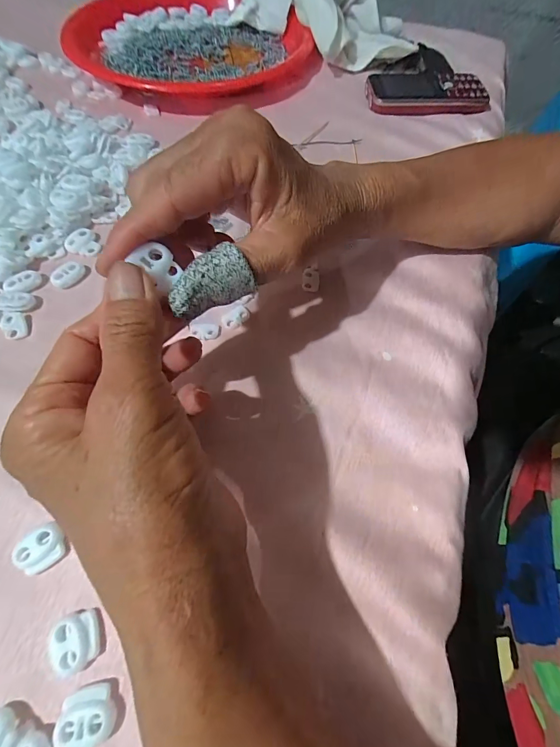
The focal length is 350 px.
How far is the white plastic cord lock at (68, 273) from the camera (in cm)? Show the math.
Edge pixels: (52, 285), (85, 265)
Real size ~ 2.7 cm
Size in pixels = sqrt((85 - 52)**2 + (285 - 265)**2) = 39 px
Depth = focal length * real size / size in pixels = 350 * 2.7 / 39 = 24.2 cm
